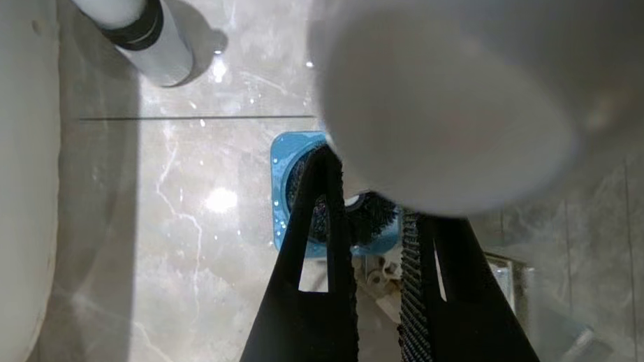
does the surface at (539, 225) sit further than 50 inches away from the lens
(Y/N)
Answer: N
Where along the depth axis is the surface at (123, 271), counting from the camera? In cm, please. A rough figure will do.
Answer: 51
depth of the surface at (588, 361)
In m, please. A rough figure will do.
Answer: 0.55
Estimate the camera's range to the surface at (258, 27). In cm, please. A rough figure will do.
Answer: 54
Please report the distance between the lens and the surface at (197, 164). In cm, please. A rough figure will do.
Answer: 52
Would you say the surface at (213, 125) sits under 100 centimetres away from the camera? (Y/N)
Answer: Y
